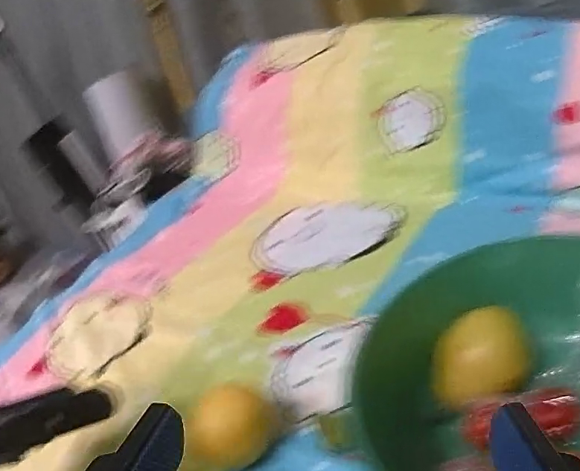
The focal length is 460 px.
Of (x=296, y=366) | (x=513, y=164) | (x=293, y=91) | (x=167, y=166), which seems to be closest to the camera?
(x=296, y=366)

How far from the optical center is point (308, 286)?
0.429m

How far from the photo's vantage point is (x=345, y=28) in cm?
61.3

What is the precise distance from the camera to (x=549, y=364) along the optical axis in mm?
248

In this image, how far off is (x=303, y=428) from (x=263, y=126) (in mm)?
485

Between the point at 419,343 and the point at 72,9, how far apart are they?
62.02 inches

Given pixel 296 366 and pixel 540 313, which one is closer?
pixel 540 313

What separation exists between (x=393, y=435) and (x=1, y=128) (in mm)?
2227

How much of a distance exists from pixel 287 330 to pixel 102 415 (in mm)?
198

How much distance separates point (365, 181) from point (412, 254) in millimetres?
184

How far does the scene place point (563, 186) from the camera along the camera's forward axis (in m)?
0.428

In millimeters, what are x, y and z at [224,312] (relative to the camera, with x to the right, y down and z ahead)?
(-64, 73, 434)

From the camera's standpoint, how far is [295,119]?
0.632 meters

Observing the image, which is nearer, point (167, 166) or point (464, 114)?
point (464, 114)

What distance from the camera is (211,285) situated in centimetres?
48.7

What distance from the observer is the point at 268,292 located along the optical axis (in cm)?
44.4

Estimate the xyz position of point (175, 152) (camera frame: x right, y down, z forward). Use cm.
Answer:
(-24.1, -17.7, 93.5)

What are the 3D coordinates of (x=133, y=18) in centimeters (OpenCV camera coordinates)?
(-48.6, -66.9, 123.7)

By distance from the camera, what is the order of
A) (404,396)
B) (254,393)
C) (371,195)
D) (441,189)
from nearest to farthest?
(404,396) → (254,393) → (441,189) → (371,195)

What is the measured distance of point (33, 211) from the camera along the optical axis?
6.632 ft

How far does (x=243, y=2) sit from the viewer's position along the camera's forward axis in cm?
102.4

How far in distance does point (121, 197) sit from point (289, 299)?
535 mm

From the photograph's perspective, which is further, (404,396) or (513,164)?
(513,164)
